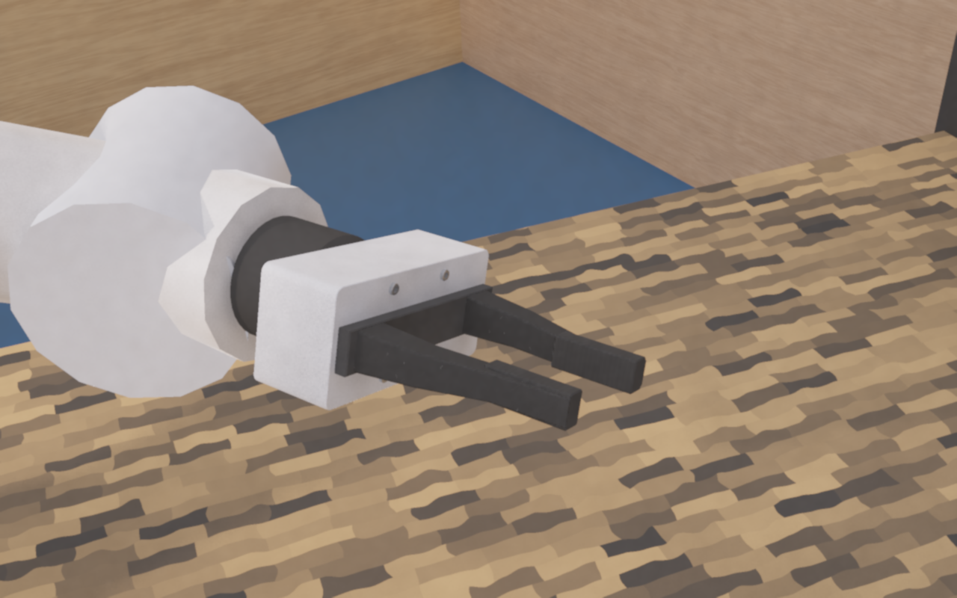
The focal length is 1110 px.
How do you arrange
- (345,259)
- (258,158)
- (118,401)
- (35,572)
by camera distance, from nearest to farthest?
(345,259), (258,158), (35,572), (118,401)

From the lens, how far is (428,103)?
3246mm

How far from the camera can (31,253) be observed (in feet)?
1.52

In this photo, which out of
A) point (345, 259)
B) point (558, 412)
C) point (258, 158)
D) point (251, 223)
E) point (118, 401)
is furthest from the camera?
point (118, 401)

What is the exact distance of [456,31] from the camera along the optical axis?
3420 millimetres

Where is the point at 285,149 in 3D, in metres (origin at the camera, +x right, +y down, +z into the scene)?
(-0.528, -0.409, 3.040)

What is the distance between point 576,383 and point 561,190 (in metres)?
2.05

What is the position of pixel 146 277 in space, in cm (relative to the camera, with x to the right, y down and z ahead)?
(-14.0, -0.9, 47.0)

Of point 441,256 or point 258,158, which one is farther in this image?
point 258,158

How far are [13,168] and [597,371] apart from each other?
25.6 cm

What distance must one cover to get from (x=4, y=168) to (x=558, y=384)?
25.2cm

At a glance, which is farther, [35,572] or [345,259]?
[35,572]

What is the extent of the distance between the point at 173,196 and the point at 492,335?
0.14 m

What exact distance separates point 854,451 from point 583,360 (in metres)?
0.36

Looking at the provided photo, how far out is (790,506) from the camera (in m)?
0.68

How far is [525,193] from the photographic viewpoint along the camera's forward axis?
279.4 centimetres

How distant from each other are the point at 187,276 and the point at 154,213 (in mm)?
29

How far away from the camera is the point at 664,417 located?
29.66 inches

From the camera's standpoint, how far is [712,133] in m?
2.67

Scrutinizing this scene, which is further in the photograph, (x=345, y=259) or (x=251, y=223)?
(x=251, y=223)

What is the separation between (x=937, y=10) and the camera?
6.725 ft

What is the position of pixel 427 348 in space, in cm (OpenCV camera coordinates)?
(-1.9, 1.8, 40.5)

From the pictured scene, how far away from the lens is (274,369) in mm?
427
